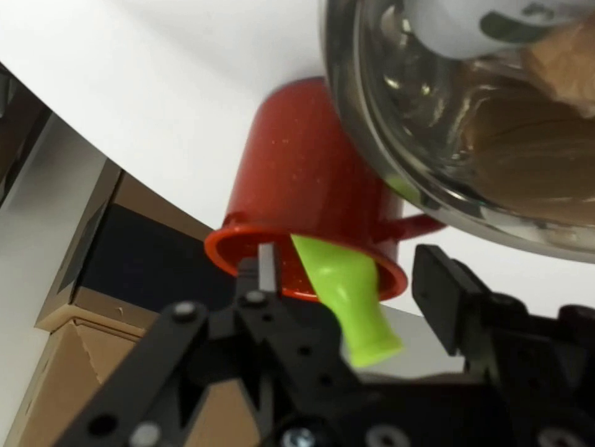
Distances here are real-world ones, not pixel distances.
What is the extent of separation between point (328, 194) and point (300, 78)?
0.212 ft

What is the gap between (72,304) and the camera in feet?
2.229

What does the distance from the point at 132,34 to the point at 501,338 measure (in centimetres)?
18.8

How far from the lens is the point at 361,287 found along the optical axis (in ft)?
0.608

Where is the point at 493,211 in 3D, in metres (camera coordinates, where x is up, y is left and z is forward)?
(0.004, -0.070, 0.169)

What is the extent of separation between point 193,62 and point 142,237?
61.1cm

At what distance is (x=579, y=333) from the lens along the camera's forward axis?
0.121 meters

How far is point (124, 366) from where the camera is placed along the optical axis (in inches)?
3.68

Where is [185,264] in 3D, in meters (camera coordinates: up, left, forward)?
(-0.073, 0.202, 0.802)

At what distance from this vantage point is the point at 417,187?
166mm

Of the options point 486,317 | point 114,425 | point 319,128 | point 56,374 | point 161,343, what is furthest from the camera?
point 56,374

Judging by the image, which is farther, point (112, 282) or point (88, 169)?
point (88, 169)

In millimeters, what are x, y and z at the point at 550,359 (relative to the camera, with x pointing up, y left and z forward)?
(-29, -53, 100)

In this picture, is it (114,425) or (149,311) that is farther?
(149,311)

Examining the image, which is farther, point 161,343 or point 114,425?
point 161,343

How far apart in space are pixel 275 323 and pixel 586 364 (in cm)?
7.9

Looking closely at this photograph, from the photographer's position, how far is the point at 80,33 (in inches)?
8.05

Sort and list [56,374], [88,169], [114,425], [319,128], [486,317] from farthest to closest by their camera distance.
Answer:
1. [88,169]
2. [56,374]
3. [319,128]
4. [486,317]
5. [114,425]

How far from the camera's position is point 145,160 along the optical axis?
0.297m

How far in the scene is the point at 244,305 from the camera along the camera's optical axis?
12.0cm

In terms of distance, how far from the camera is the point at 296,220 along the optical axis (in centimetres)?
16.7

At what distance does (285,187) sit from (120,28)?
0.107 m

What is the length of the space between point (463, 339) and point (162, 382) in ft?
0.306
